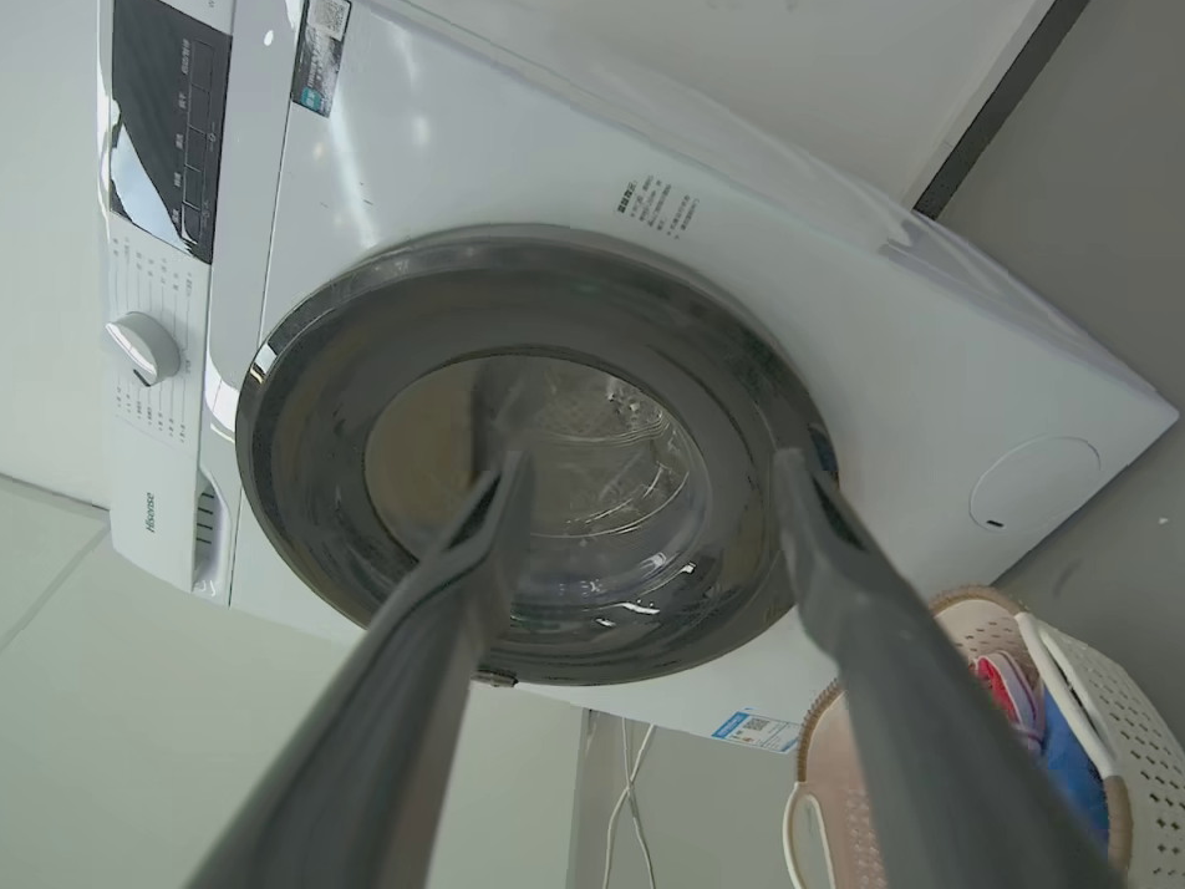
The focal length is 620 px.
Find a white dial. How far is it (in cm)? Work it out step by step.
Location: (143, 343)
Endpoints: (121, 316), (170, 376)
Span in the image = sqrt((170 - 121)^2 + (376 - 316)^2) = 77 px
True span ≈ 5.4 cm
Distance = focal length * true span / span in the image = 620 * 5.4 / 77 = 43.5 cm
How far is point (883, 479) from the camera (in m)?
0.533
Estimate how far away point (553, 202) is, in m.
0.395
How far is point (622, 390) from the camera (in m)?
0.523
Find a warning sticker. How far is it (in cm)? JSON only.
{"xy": [757, 731], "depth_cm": 78.5}
